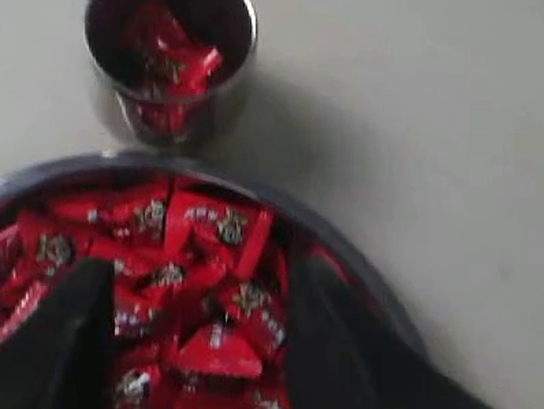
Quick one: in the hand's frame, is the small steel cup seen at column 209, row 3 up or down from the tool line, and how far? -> up 0.8 inches
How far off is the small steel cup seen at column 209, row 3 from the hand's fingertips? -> 7.1 inches
